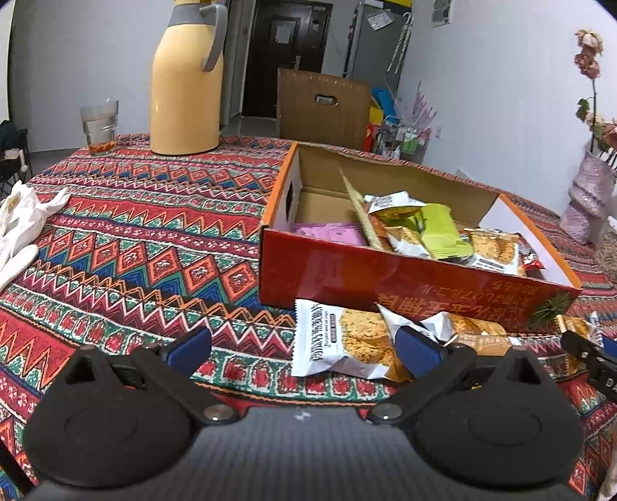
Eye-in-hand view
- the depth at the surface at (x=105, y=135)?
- That's 0.44 m.
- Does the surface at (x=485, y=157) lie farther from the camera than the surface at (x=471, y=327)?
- yep
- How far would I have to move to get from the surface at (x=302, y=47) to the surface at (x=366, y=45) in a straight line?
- approx 1.96 m
